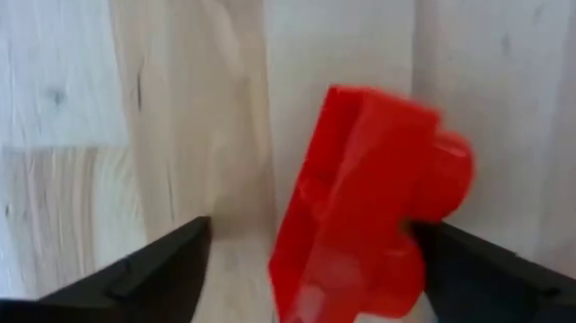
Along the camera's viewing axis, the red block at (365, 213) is 7.8 centimetres out.
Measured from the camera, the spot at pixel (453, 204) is 8.9 centimetres away.
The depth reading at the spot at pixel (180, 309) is 8.2 centimetres.
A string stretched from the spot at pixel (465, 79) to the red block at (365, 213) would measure 5.7 centimetres.
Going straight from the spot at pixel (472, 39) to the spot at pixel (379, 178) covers 5.8 centimetres.
